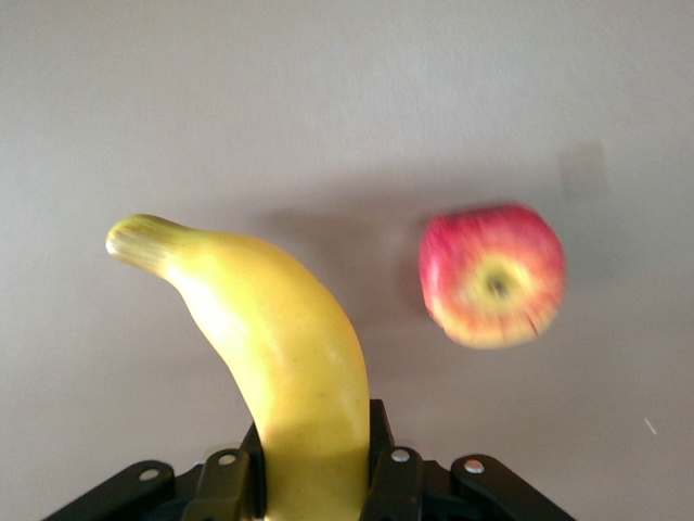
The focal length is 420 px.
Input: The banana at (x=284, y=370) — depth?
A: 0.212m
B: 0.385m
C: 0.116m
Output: C: 0.116m
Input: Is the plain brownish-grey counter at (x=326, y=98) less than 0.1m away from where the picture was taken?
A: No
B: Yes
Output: A: No
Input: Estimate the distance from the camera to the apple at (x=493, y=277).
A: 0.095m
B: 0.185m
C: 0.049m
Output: B: 0.185m
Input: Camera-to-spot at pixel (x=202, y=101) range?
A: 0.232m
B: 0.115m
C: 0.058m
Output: A: 0.232m
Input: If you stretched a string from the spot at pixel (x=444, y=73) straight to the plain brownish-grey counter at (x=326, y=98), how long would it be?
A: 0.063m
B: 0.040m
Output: A: 0.063m
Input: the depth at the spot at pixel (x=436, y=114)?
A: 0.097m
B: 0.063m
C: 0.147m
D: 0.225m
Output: D: 0.225m
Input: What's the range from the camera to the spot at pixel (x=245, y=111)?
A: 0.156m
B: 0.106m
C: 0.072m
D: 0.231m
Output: D: 0.231m
